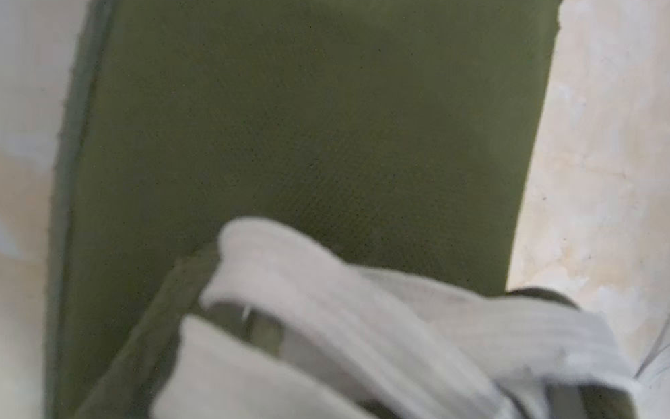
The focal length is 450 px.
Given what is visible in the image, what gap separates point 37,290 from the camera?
9.5 cm

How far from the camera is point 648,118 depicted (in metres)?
0.18

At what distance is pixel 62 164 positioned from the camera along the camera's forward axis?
9.0 cm

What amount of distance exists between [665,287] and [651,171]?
62 millimetres

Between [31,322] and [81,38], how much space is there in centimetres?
5.8

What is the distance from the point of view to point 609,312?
8.05 inches

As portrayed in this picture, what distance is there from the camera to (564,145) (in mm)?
165

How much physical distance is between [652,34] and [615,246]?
0.258ft

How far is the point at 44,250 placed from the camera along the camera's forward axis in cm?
9.4

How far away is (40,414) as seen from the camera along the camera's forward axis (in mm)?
102

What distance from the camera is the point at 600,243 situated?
7.47 inches

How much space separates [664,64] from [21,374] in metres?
0.23

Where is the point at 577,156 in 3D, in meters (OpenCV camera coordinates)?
(0.088, -0.018, 0.170)

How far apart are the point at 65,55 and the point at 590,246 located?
189mm

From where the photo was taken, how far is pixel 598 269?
0.635ft

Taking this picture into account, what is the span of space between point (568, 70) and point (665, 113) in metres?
0.06

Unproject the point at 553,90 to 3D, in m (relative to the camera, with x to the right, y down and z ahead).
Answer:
(0.073, -0.038, 0.155)

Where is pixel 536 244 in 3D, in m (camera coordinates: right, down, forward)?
(0.073, 0.012, 0.171)
